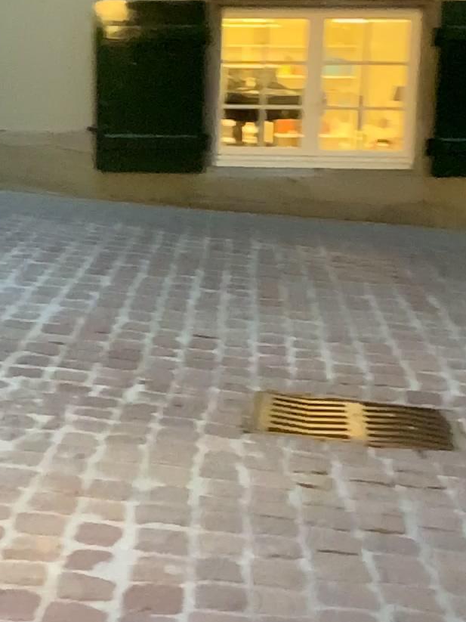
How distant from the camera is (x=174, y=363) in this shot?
11.0ft

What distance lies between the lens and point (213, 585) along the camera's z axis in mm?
1992

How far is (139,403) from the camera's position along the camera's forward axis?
297 cm

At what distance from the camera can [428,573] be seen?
2129 mm

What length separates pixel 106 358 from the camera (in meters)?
3.34

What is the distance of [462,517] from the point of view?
7.95 ft

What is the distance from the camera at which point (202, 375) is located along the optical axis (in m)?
3.28

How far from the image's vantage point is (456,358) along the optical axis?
3.67 metres
